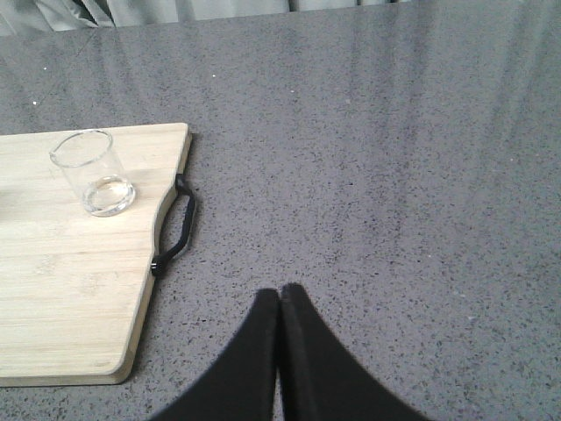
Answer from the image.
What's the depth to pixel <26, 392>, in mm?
Approximately 288 millimetres.
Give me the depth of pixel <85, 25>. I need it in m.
Approximately 0.729 metres.
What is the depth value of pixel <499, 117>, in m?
Approximately 0.455 metres.
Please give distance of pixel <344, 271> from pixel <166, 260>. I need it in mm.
Approximately 143 millimetres.
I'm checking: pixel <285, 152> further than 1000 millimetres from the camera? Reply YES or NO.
NO.
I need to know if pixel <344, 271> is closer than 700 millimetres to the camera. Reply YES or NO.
YES.
